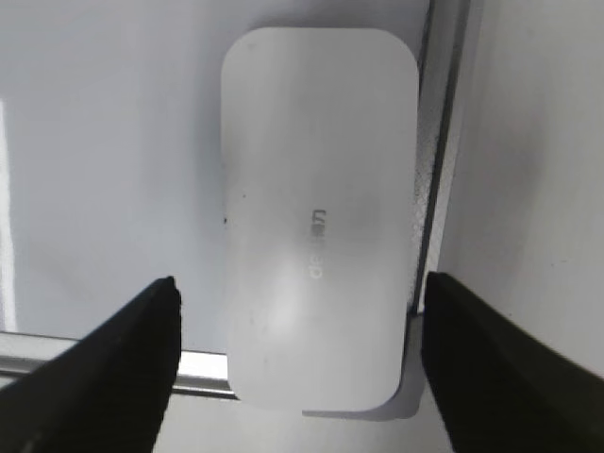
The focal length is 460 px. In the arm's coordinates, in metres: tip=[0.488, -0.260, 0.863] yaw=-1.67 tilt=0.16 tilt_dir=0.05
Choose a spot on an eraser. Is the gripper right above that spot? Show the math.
Eraser: at (320, 217)
Going straight down, the gripper lands at: (300, 269)
Error right in the picture ≈ 0.006 m
Error up in the picture ≈ 0.017 m
Picture right, in the arm's axes = (cos(yaw), sin(yaw)) = (cos(-1.67), sin(-1.67)) = (-0.099, -0.995)
Picture up, in the arm's axes = (-sin(yaw), cos(yaw)) = (0.995, -0.099)
Move = error right × picture right + error up × picture up = 0.006 × (-0.099, -0.995) + 0.017 × (0.995, -0.099) = (0.016, -0.008) m
Goal = tip + move = (0.488, -0.260) + (0.016, -0.008) = (0.504, -0.268) m
Length of the move = √(0.016² + (-0.008)²) = 0.018 m
Lined up (within 0.02 m)? 0.018 < 0.02, so yes
